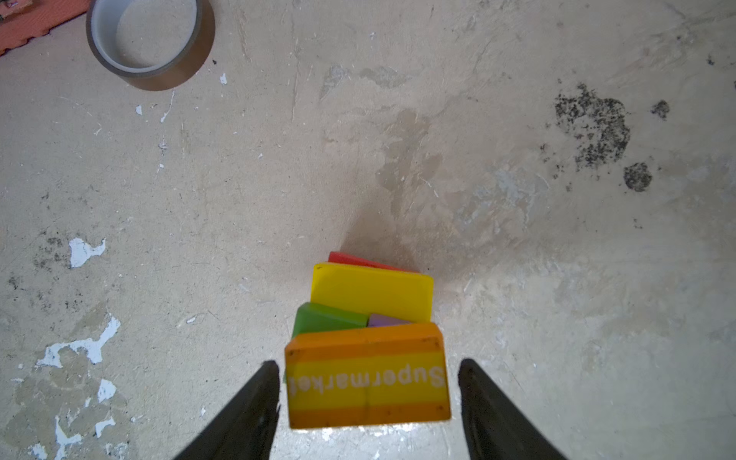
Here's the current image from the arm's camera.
To separate the brown tape roll from the gripper, is it good advice to move the brown tape roll toward the camera image's left?
Answer: yes
To crop this photo so the green block @ (318, 318) stays in but the brown tape roll is cut off, which side should I trim from, left or right?
Answer: left
In a top-to-bottom list of what's in the photo, would the orange block @ (361, 376) be placed after the brown tape roll?
Answer: yes
